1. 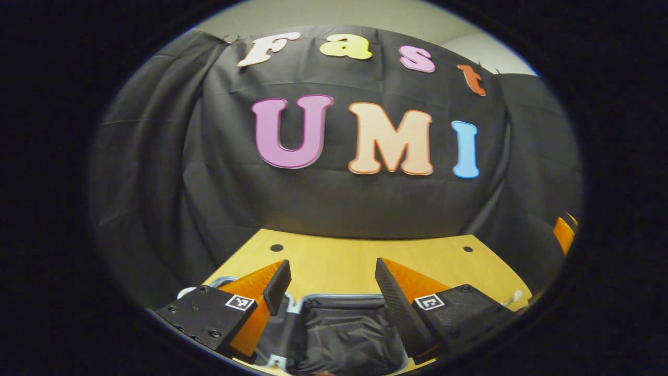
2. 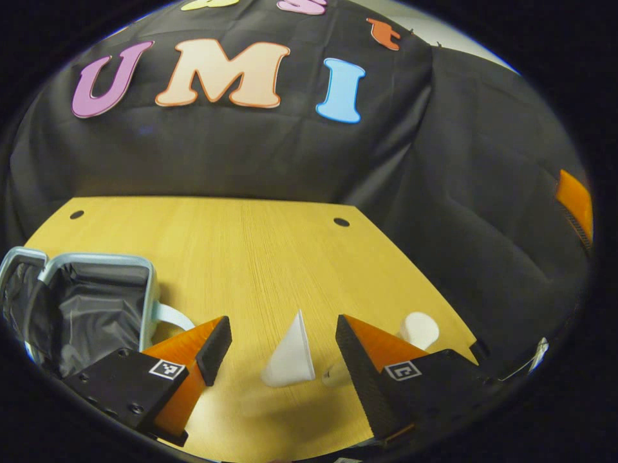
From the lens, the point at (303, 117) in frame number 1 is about 532 mm away.
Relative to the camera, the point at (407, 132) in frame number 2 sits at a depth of 666 mm.
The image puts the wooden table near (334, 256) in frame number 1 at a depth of 563 mm.
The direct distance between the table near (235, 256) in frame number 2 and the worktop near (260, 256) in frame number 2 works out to 51 mm.
